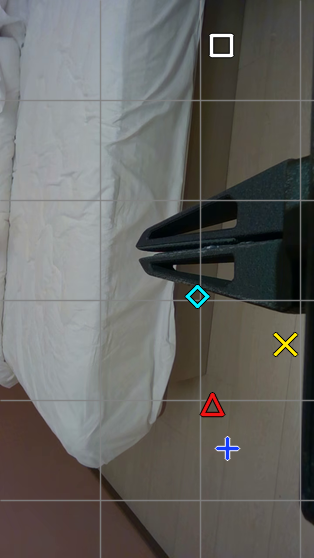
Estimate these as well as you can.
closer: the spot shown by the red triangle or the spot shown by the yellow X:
spot shown by the yellow X
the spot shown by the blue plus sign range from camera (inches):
42
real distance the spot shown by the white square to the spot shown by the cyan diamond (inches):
36
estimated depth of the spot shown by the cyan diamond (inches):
43
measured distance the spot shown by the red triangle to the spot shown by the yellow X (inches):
16
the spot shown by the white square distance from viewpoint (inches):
40
